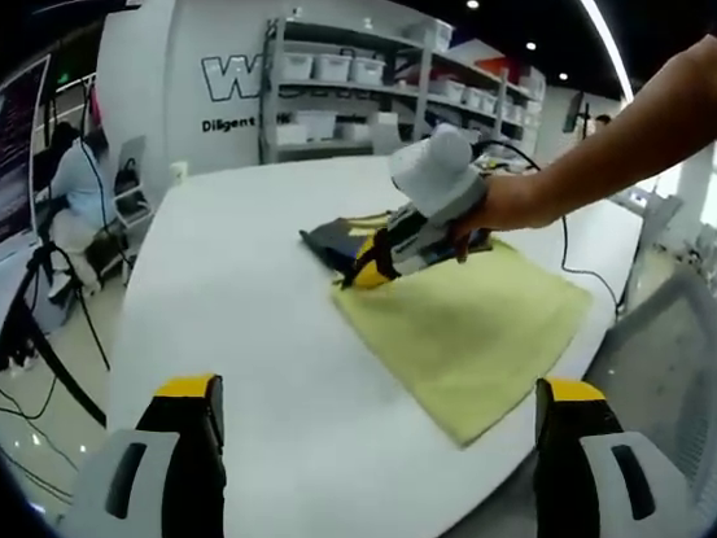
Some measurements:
### If I'm looking through this camera, how far away is the white table at (248, 337) in inches? Format: JSON
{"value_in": 10.6}

### Of point (425, 162) and the yellow-green rectangular template at (462, 324), which lies nearer to the camera? Format: JSON
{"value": "point (425, 162)"}

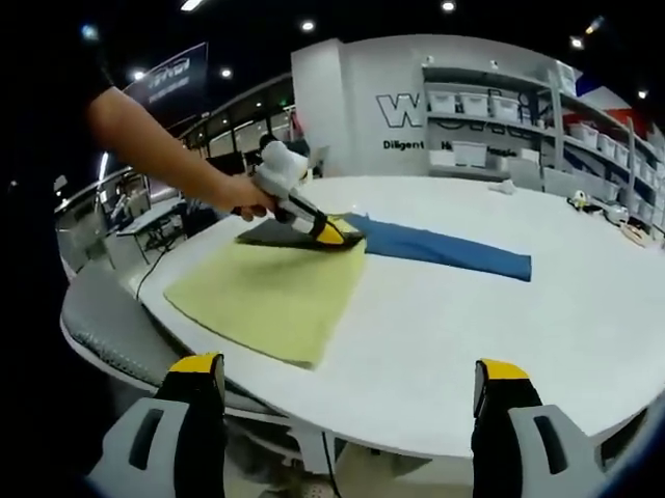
### If I'm looking through this camera, how far away is point (409, 98) in inches? Format: JSON
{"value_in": 81.5}

### Of point (168, 252) and the white tabletop at (499, 332), which lies nearer to the camera? Format: JSON
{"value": "white tabletop at (499, 332)"}

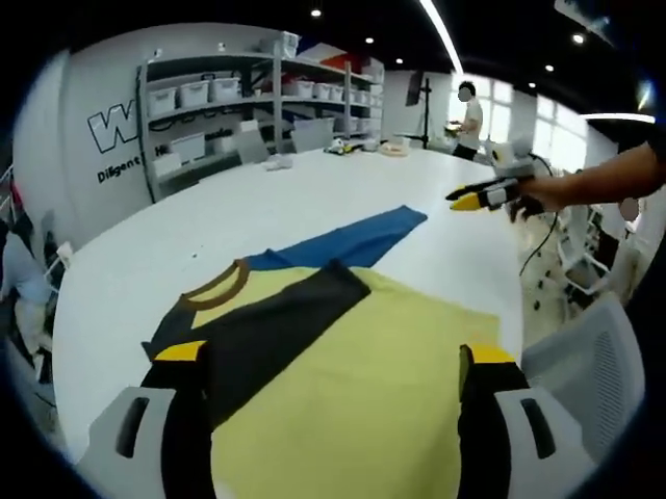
### If I'm looking through this camera, how far away is the brown collar at (216, 286) in inches? Format: JSON
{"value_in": 12.6}

### Of the white table at (156, 260) and point (283, 127), which lies nearer to the camera? Format: JSON
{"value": "white table at (156, 260)"}

